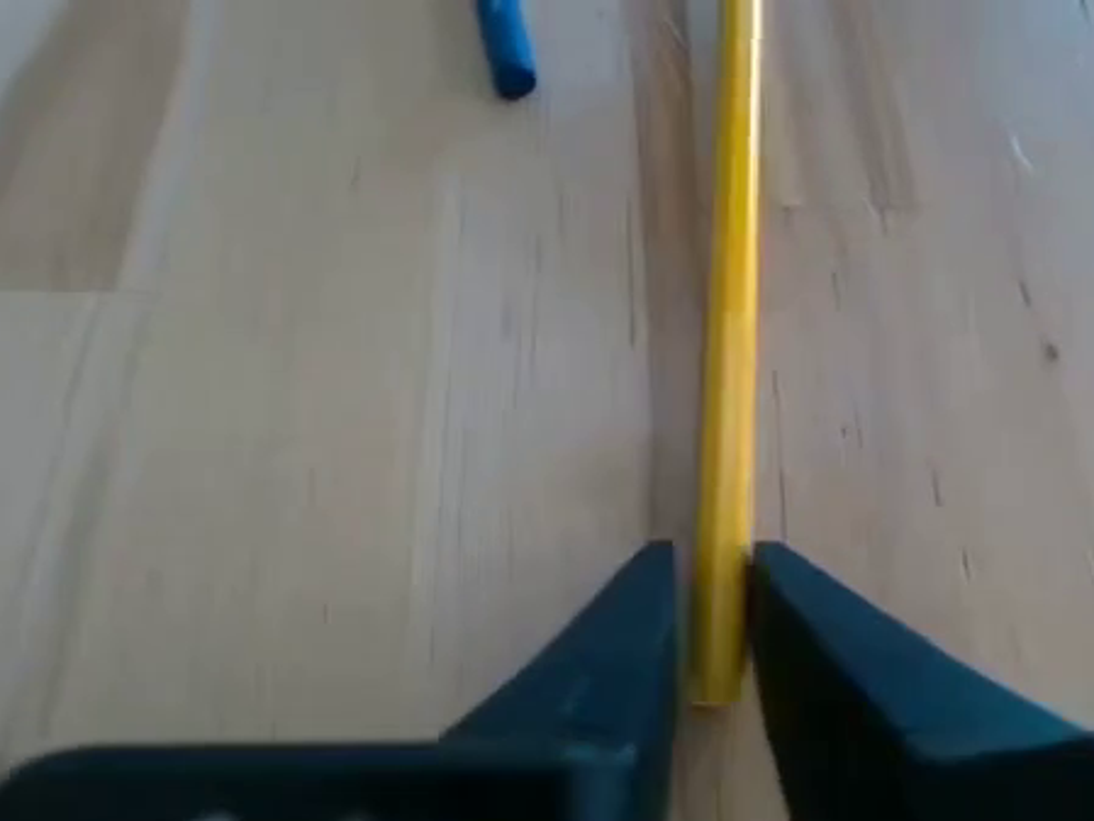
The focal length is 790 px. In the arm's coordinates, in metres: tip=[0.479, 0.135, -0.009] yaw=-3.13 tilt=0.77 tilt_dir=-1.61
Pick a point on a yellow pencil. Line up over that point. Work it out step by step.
Yellow pencil: pixel (734, 257)
Where the gripper would land: (726, 574)
Gap right in the picture ~ 0.001 m
Gap up in the picture ~ 0.044 m
Picture right, in the arm's axes = (cos(yaw), sin(yaw)) = (cos(-3.13), sin(-3.13)) = (-1.000, -0.012)
Picture up, in the arm's axes = (-sin(yaw), cos(yaw)) = (0.012, -1.000)
Move = gap right * picture right + gap up * picture up = 0.001 * (-1.000, -0.012) + 0.044 * (0.012, -1.000) = (0.000, -0.044) m
New position = tip + move = (0.479, 0.135) + (0.000, -0.044) = (0.479, 0.091) m
Length of the move = sqrt(0.000**2 + (-0.044)**2) = 0.044 m
Lined up before moving (within 0.02 m)? 0.044 >= 0.02, so no
